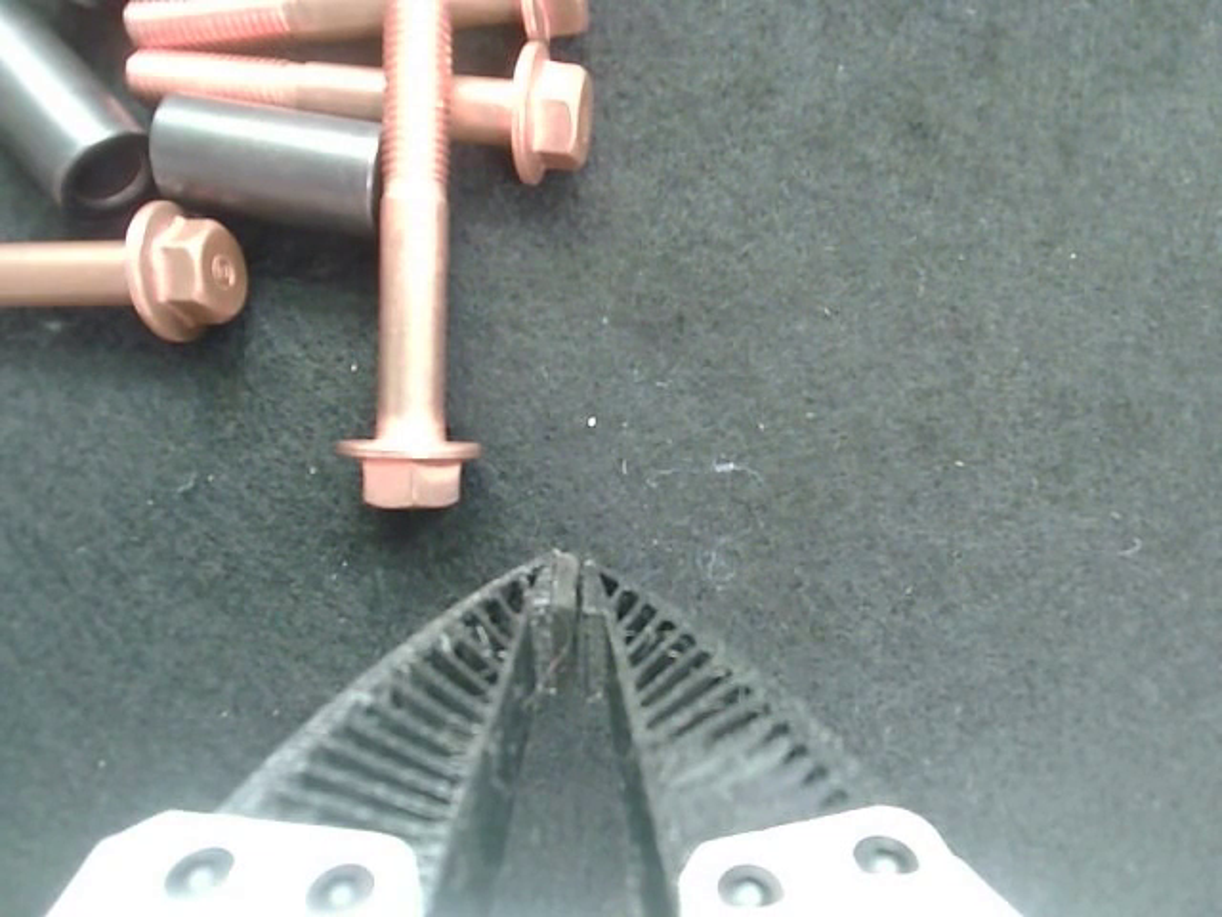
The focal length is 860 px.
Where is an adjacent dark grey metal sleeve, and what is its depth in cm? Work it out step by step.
Location: (277, 163)
Opposite edges: (150, 144), (379, 180)
Apparent size = √((379 - 150)² + (180 - 144)²) = 232 px
True size ≈ 4.0 cm
Distance = focal length · true size / apparent size = 860 · 4.0 / 232 = 14.8 cm
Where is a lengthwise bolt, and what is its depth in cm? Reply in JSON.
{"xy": [180, 266], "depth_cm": 14.8}
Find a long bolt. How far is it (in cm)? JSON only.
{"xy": [409, 459], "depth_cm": 14.7}
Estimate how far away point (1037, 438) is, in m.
0.166
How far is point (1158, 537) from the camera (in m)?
0.164
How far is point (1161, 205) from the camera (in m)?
0.171
